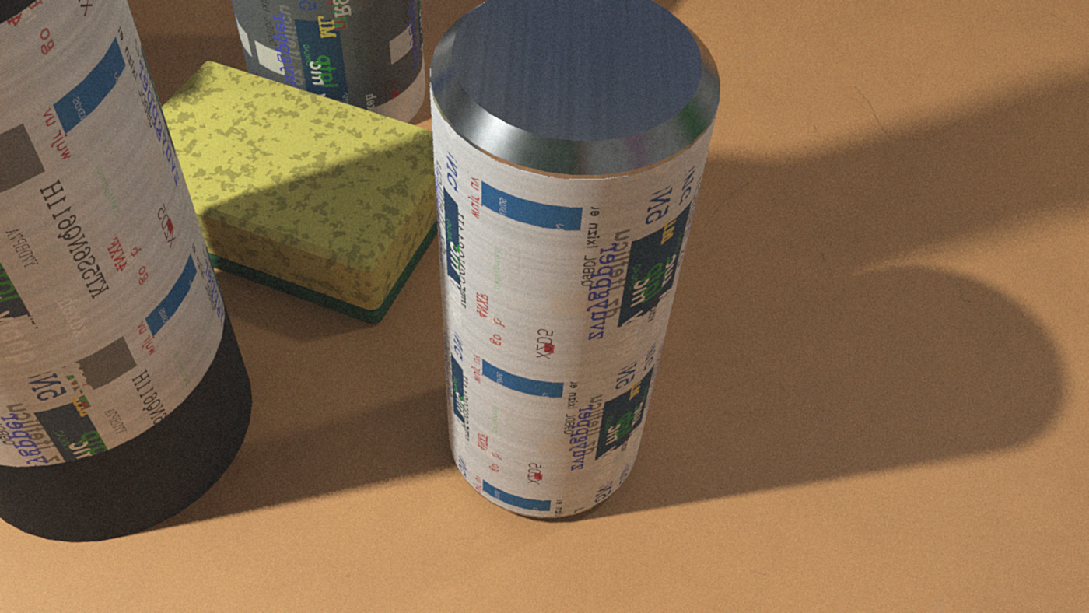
Question: I'd like to know the distance between the can @ (562, 234) and the sponge @ (304, 189).
a: 9.6 cm b: 22.3 cm c: 14.7 cm
Answer: c

Question: If I'm looking through this camera, how far away is the sponge @ (304, 189)?
a: 64.1 cm b: 134.2 cm c: 14.6 cm d: 30.6 cm
Answer: d

Question: Do you think the surface at (117, 326) or the can @ (562, 234) is closer to the camera?
a: the surface at (117, 326) b: the can @ (562, 234)
Answer: b

Question: How much distance separates the camera from the surface at (611, 293)?
a: 51.0 cm b: 19.7 cm c: 31.7 cm d: 82.1 cm
Answer: b

Question: Need the farther of the surface at (95, 79) and the surface at (257, 243) from the camera.
a: the surface at (95, 79) b: the surface at (257, 243)
Answer: b

Question: does the surface at (220, 439) sit closer to the lens than the surface at (131, 188) does
a: Yes b: No
Answer: b

